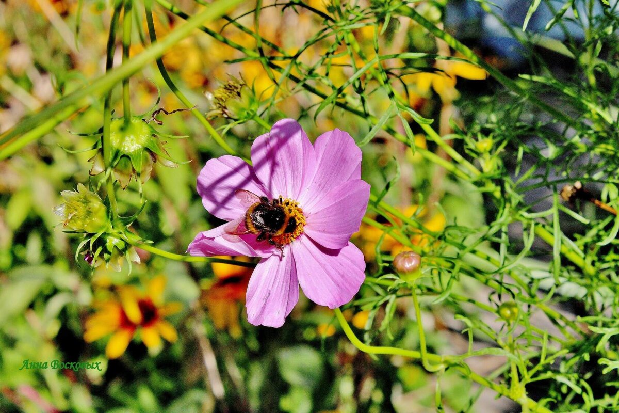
**What does the green seed pod @ (132, 151) measure across?**
2.9 centimeters

**how long the orange and yellow flower @ (133, 317) in real life**
5.5 centimeters

**Give the depth of the orange and yellow flower @ (133, 317) relative to the camera.**
40.7 centimeters

**How far from the camera would you say the green seed pod @ (132, 151) is?**
22.6 centimeters

